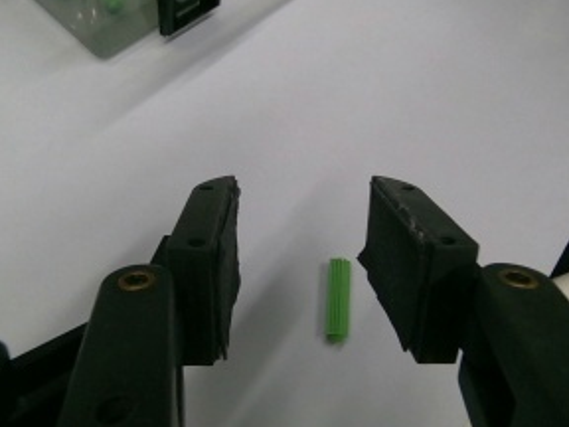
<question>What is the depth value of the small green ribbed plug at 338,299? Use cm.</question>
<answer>13.4</answer>
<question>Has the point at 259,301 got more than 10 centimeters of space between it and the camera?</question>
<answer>yes</answer>
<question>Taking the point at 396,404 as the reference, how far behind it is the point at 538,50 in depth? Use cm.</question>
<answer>7.8</answer>
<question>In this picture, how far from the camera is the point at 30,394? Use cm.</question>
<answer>6.1</answer>
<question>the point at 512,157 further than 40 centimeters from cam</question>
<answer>no</answer>
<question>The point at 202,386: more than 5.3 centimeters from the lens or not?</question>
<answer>yes</answer>
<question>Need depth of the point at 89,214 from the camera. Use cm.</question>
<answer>13.2</answer>
